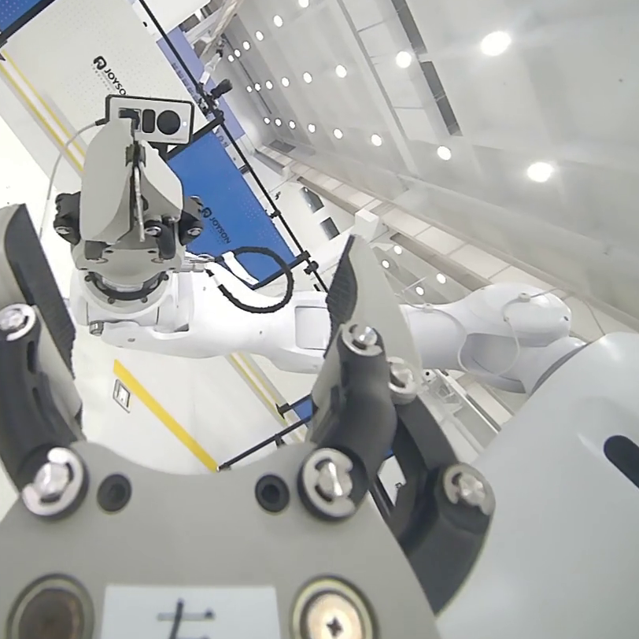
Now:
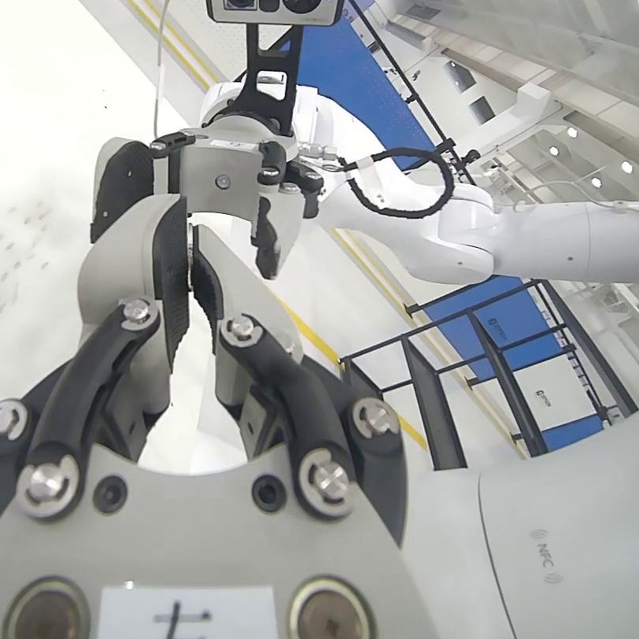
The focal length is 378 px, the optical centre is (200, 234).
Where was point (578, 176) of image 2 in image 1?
[405, 285]
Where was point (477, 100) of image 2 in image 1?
[325, 220]
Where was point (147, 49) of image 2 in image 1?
[40, 143]
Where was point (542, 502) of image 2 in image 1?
hidden
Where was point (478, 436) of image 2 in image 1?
hidden
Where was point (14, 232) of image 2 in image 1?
out of view
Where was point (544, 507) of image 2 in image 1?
hidden
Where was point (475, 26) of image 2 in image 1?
[321, 161]
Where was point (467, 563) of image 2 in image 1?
hidden
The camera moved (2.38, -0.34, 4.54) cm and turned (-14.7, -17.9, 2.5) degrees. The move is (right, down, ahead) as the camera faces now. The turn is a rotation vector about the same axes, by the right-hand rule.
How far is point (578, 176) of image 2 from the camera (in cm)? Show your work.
Same point in image 1: (405, 285)
Lens distortion: too large to triangulate
Estimated depth ≈ 458.8 cm
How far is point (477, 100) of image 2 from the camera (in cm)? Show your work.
Same point in image 1: (325, 220)
Lens distortion: too large to triangulate
Estimated depth ≈ 530.7 cm
